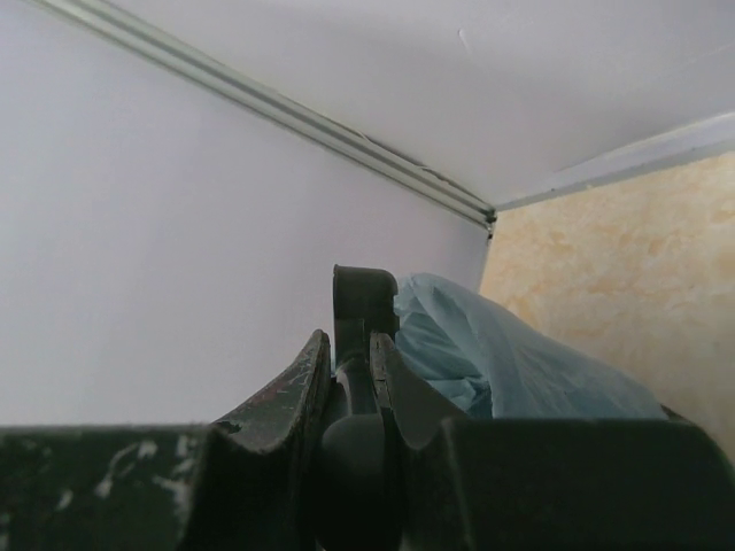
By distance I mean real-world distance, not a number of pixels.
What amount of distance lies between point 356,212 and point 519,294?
0.262 metres

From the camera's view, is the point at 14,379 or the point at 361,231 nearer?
the point at 14,379

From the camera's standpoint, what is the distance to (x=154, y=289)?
0.551 m

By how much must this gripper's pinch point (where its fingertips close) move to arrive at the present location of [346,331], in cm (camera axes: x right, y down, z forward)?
(-0.4, -0.1, 2.0)

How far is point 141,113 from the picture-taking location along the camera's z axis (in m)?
0.554

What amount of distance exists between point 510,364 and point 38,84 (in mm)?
594

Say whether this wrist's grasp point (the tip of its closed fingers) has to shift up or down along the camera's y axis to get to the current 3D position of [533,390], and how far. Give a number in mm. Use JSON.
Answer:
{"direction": "down", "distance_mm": 34}

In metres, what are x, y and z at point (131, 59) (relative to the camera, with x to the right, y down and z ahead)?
(-0.292, -0.273, 0.552)

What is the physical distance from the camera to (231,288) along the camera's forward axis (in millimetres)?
593

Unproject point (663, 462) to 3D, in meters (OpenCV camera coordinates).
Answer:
(0.022, 0.014, 0.033)

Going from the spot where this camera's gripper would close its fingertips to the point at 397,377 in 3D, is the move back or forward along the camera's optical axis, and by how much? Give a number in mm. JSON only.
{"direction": "back", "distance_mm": 46}

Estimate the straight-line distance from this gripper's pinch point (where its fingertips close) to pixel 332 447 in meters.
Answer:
0.071

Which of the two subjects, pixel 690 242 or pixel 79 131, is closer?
pixel 690 242

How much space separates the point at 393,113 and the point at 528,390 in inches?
18.36

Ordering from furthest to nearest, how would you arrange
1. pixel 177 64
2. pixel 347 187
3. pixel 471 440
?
1. pixel 347 187
2. pixel 177 64
3. pixel 471 440

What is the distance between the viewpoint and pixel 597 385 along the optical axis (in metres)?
0.251

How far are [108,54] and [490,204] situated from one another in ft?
1.899

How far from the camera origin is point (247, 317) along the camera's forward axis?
23.62 inches

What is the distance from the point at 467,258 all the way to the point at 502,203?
107 mm

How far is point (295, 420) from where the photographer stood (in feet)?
0.252

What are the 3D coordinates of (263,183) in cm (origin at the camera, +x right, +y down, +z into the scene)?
(-14.3, -13.2, 61.8)

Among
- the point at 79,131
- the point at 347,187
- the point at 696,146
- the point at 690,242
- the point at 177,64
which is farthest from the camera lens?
the point at 347,187

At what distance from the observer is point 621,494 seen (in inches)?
1.25

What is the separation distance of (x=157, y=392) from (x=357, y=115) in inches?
17.49

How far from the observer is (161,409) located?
1.797ft

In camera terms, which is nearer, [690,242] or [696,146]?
[690,242]

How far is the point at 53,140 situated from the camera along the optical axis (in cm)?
51.2
